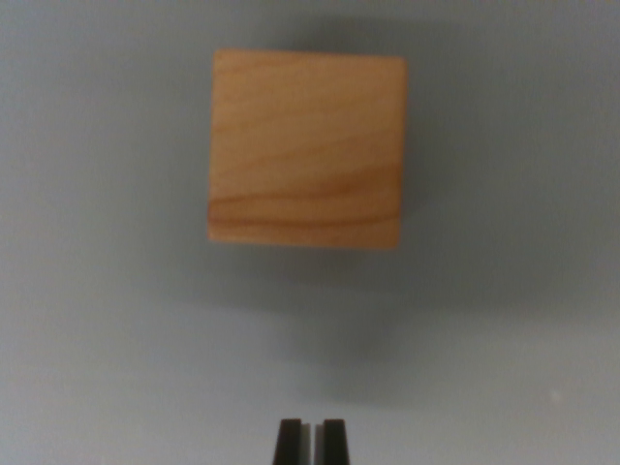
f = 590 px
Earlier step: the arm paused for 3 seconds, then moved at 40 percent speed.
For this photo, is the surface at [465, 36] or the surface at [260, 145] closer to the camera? surface at [260, 145]
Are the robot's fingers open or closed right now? Closed, or very nearly so
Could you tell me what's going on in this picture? A square-looking wooden block with visible grain sits on a plain, smooth grey surface. Two dark gripper fingertips poke in at the bottom edge, close together and not touching the block.
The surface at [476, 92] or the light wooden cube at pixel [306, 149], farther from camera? surface at [476, 92]
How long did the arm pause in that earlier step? 3 seconds
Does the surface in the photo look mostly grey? Yes, the surface is a plain grey.
